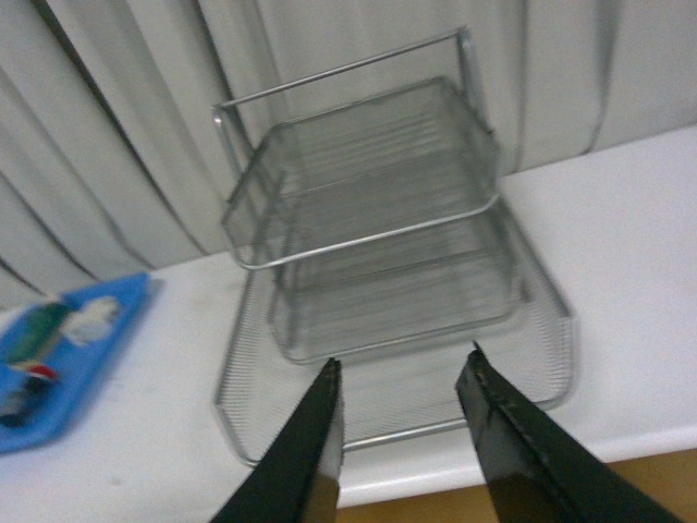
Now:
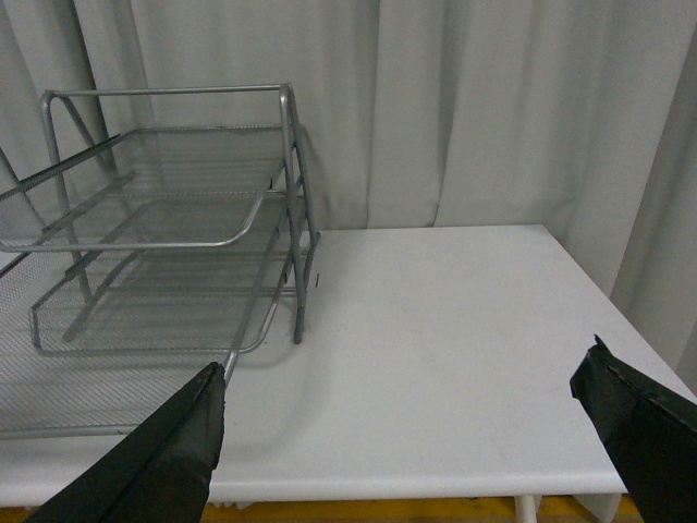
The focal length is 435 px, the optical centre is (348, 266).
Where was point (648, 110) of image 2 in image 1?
out of view
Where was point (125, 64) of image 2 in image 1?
[103, 131]
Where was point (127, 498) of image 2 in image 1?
on the gripper
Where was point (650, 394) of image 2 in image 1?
on the gripper
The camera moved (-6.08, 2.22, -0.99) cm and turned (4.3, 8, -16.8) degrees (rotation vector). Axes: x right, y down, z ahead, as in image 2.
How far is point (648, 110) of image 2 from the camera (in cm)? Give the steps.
In image 1: out of view, so can't triangulate
Depth by eye ≈ 56.7 cm
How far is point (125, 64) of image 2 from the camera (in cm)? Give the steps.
In image 1: (103, 131)
Lens distortion: small
Without the rotation = (103, 131) rotated by (-4.3, -8, 16.8) degrees = (75, 78)
Disparity in x = 75 − 125 = -50 px
Pixels from centre = 75 − 348 = -273 px
Depth = (focal length × move right − pixels from centre × move ahead) / disparity = (435 × (-6.08) − (-273) × (-0.99)) / (-50) = (-2644.8 − 270.27) / (-50) = -2915.07 / (-50) = 58.3 cm
